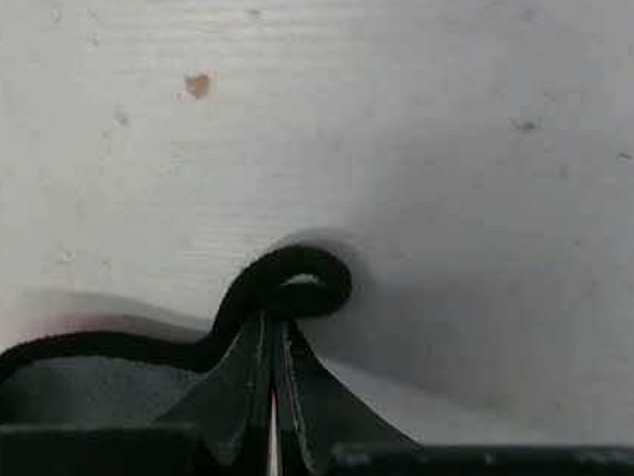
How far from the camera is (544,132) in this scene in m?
0.11

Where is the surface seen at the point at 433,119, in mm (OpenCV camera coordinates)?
(23, -24, 120)

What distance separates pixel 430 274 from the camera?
13.1 cm

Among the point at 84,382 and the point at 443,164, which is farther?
the point at 84,382

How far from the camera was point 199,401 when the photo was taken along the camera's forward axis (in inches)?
3.51

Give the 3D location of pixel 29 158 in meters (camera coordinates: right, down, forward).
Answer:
(-0.080, -0.022, 0.159)

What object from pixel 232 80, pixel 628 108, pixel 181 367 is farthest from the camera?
pixel 181 367

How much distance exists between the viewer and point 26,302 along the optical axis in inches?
7.05

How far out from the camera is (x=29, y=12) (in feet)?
0.47

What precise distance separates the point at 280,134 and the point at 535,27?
0.06 metres

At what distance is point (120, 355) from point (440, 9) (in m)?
0.12

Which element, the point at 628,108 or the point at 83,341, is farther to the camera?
the point at 83,341

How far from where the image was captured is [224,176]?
0.14 m

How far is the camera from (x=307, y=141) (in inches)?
5.13

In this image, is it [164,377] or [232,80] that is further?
[164,377]

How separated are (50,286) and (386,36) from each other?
0.12 meters

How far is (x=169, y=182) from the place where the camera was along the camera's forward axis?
0.479 feet

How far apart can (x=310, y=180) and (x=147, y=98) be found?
0.146 ft

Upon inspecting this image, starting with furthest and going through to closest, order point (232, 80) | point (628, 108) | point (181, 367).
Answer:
point (181, 367) > point (232, 80) > point (628, 108)

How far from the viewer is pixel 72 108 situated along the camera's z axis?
0.15m

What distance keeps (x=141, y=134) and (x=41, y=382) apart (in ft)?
0.31

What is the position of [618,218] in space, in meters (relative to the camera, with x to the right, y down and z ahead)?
(0.057, -0.004, 0.115)

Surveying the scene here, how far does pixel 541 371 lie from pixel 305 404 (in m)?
0.07
